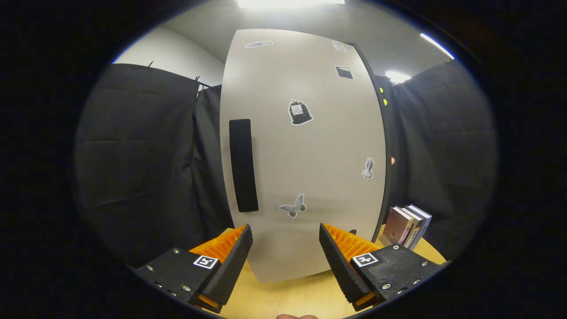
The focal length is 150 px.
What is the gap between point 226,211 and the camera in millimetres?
902

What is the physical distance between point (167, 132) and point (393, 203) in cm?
171.0

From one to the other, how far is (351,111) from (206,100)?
3.964 ft

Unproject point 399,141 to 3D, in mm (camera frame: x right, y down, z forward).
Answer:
(830, -199, 834)

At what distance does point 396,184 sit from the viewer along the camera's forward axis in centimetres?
82.6

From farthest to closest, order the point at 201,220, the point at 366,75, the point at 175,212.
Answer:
the point at 201,220, the point at 175,212, the point at 366,75

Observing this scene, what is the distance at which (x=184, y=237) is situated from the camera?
0.706 metres

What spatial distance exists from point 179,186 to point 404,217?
4.071ft

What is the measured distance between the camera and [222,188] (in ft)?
2.975

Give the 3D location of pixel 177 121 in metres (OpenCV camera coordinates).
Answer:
(-0.820, -0.376, 0.801)

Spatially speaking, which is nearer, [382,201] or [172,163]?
[382,201]

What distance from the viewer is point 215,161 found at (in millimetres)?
916

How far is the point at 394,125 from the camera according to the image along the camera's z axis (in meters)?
0.846

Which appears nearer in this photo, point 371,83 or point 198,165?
point 371,83

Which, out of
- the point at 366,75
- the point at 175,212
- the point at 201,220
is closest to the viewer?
the point at 366,75

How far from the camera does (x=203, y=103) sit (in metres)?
0.979

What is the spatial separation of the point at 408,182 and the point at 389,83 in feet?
3.295

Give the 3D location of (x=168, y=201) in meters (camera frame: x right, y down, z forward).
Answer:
(-0.775, 0.273, 0.682)

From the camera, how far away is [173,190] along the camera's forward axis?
0.733 metres

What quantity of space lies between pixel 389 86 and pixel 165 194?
6.516 feet

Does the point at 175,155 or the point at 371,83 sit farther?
the point at 175,155

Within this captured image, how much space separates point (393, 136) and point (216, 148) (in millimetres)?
1283

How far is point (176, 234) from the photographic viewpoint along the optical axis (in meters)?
0.655
